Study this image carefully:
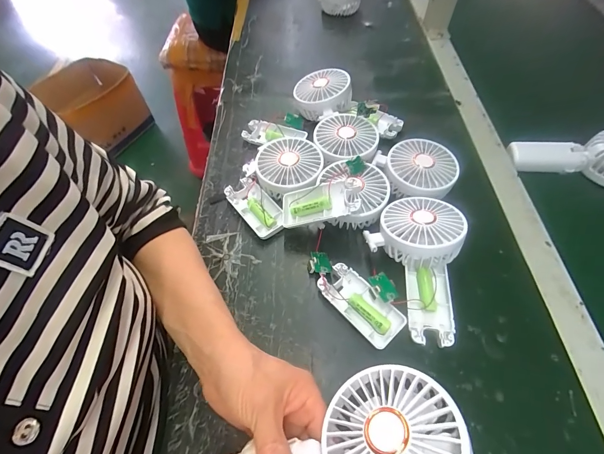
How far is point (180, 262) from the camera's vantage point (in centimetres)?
30.6

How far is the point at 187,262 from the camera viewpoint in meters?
0.309

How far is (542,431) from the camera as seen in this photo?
0.276 metres

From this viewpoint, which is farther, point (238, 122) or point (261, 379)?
point (238, 122)

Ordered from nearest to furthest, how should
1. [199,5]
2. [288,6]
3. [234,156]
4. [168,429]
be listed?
[168,429] < [234,156] < [288,6] < [199,5]

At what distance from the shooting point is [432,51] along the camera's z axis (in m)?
0.607

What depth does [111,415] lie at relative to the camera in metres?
0.210

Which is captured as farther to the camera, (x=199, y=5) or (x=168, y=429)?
(x=199, y=5)

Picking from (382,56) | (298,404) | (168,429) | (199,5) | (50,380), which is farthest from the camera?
(199,5)

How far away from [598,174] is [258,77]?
0.554 meters

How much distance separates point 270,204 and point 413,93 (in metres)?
0.343

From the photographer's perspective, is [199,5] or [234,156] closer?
[234,156]

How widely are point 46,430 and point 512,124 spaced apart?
1070mm

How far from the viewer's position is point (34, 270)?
0.180 meters

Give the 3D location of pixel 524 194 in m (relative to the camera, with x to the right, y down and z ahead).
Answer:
(0.292, -0.042, 0.415)

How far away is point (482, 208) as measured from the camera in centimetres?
41.7

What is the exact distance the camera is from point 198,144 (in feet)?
4.128

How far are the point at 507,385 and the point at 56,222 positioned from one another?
38.8 centimetres

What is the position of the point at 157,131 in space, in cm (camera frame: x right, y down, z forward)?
(-79.7, -52.7, 174.4)

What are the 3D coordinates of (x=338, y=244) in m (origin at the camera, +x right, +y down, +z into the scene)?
(0.045, 0.021, 0.388)

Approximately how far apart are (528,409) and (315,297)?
0.713 ft

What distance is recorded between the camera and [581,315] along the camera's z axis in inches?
12.98

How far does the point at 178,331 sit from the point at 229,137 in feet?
1.085
